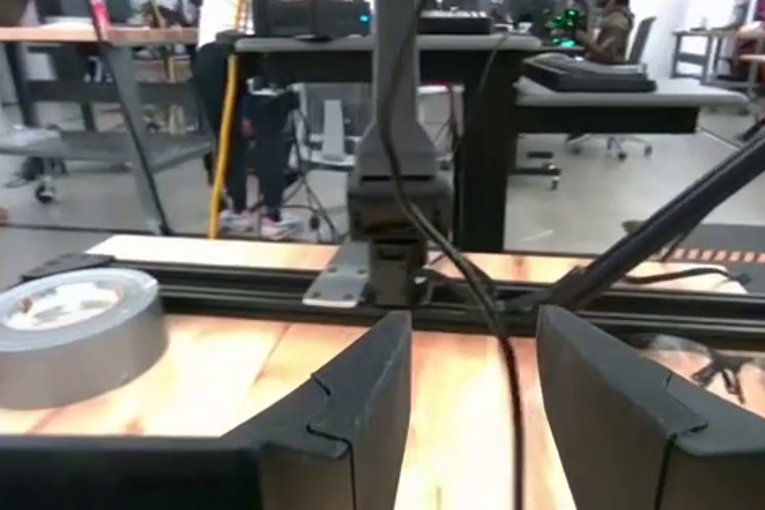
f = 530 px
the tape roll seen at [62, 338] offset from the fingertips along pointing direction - 229 mm
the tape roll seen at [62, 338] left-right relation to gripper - Left
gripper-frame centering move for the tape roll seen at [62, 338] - Left by 276 mm, then down by 138 mm
